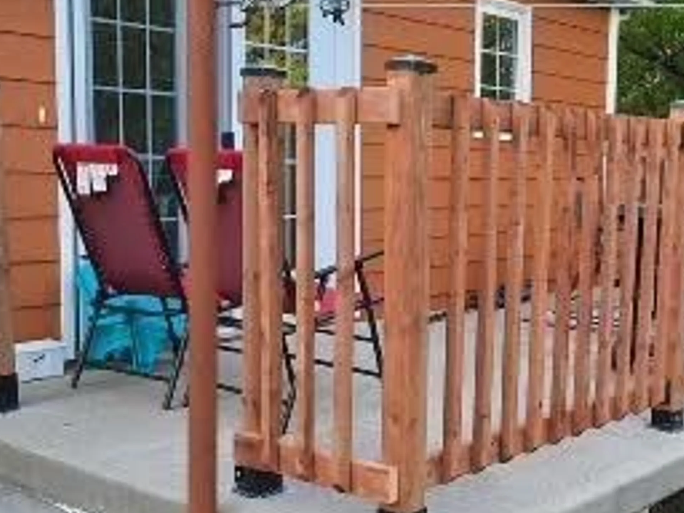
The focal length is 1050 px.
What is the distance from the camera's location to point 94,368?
155 inches

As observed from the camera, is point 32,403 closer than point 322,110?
No

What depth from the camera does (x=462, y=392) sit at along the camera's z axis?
2.89 m

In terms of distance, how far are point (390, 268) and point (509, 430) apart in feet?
2.02

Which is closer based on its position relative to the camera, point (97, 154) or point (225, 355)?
point (97, 154)

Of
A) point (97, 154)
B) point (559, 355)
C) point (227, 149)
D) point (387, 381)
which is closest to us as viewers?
point (387, 381)

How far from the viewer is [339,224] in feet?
7.92

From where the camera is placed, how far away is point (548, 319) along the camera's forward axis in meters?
3.21

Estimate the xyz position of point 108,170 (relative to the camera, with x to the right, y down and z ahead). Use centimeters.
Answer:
(-71, -26, 333)

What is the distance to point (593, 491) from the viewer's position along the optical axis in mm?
2730

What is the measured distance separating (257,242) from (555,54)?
4.86 meters

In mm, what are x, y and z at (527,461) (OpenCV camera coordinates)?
(528, 585, 2943)

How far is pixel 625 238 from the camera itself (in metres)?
3.04

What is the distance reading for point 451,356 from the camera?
2.43 m

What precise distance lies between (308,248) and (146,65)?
227cm

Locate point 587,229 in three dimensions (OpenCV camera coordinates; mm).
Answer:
(681, -75, 2860)

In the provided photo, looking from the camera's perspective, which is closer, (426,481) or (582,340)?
(426,481)

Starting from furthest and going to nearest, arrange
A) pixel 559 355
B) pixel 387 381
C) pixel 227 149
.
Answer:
pixel 227 149 → pixel 559 355 → pixel 387 381

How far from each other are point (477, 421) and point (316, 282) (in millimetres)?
563

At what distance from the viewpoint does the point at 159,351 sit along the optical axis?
406 cm

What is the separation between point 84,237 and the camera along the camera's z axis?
11.7 feet

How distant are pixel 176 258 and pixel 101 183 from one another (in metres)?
0.69

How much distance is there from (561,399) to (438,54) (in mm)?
3507
